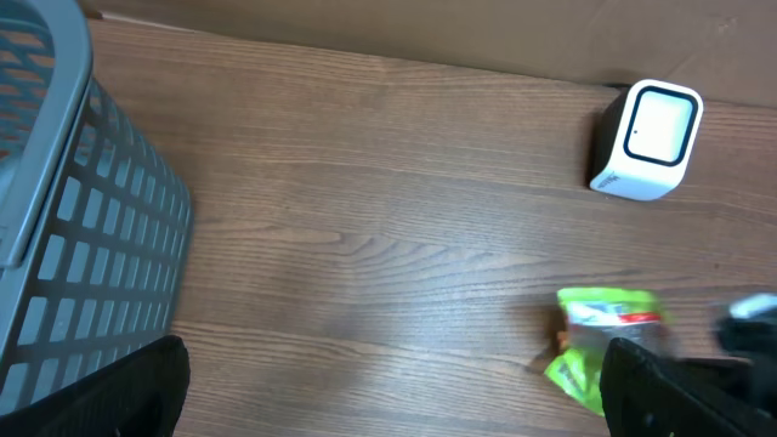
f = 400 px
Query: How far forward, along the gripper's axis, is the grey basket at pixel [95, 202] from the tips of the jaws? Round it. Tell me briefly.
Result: 18 cm forward.
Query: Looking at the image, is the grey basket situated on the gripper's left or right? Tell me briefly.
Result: Left, no doubt.
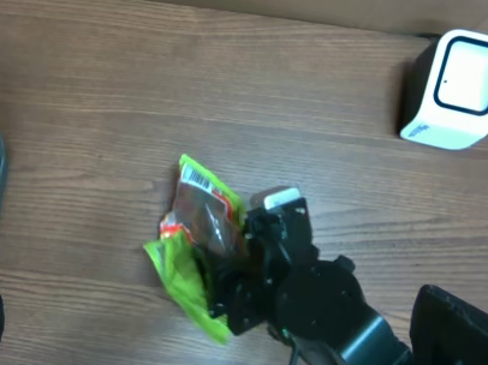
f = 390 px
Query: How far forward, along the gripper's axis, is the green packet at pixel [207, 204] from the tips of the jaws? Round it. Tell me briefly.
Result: 30 cm forward.
